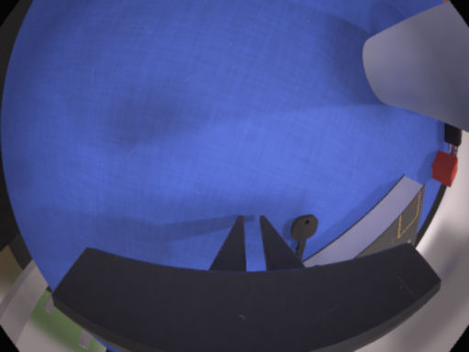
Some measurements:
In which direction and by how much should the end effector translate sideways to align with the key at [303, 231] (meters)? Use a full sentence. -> Laterally, the key at [303, 231] lies away from the gripper tips by 0.040 m to the right.
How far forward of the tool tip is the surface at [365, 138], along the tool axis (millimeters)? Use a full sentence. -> The surface at [365, 138] lies ahead of the gripper tips, along the gripper axis, by 14 mm.
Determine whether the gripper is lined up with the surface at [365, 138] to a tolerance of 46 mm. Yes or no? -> no
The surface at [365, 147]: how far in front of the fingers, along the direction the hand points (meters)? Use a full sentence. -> Along where the gripper points, the separation between its tips and the surface at [365, 147] is 0.013 m.
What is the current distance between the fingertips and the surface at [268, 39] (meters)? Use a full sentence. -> The straight-line distance between the gripper tips and the surface at [268, 39] is 0.108 m.
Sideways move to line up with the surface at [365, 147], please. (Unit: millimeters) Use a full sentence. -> The lateral move that lines the hand up with the surface at [365, 147] is 85 mm to the right.
